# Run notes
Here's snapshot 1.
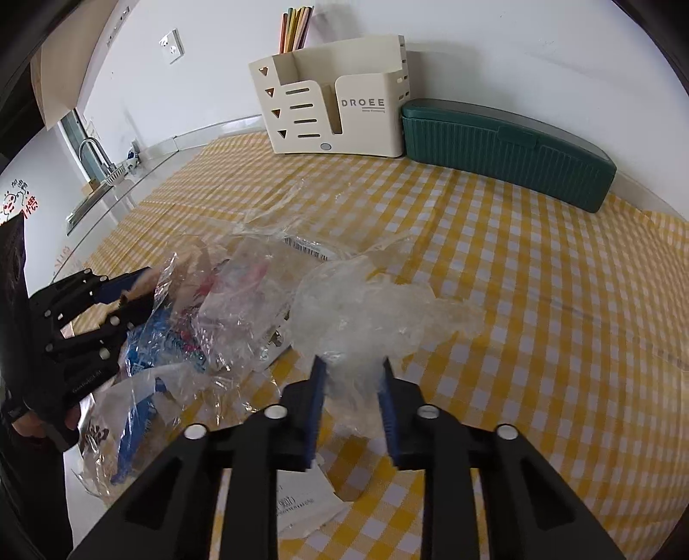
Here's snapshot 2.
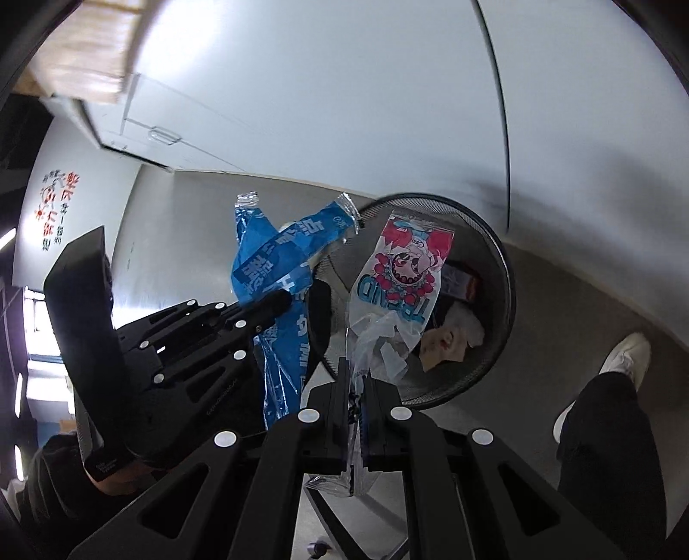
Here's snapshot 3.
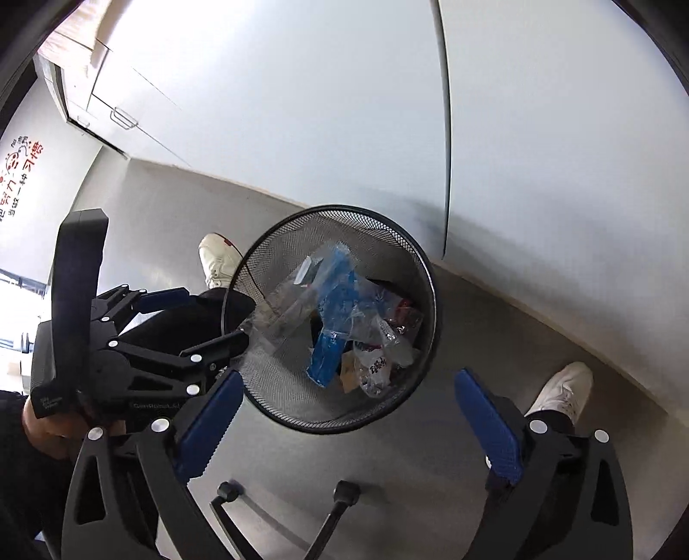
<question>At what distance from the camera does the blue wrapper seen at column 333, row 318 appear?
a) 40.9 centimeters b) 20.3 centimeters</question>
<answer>a</answer>
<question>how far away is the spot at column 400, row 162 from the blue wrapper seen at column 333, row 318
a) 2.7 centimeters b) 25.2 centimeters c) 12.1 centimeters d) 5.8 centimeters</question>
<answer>b</answer>
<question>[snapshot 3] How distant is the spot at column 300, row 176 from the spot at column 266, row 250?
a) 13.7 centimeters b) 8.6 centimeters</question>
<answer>a</answer>
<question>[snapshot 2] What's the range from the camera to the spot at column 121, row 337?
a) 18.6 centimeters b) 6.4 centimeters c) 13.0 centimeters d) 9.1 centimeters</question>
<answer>c</answer>
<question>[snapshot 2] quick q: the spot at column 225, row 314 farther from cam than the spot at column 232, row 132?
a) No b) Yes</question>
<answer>a</answer>
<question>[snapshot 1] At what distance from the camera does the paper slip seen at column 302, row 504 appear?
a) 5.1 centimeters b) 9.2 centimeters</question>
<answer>b</answer>
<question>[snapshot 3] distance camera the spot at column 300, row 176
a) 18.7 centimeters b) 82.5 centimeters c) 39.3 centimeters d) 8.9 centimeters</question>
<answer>c</answer>
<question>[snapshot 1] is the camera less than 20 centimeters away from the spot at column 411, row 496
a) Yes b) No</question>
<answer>a</answer>
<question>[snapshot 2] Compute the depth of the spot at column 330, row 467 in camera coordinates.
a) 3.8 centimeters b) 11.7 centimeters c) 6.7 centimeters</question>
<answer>c</answer>
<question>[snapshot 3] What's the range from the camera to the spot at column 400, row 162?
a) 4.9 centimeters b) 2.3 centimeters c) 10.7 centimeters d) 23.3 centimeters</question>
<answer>d</answer>
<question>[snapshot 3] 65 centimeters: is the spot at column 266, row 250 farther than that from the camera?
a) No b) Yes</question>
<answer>a</answer>
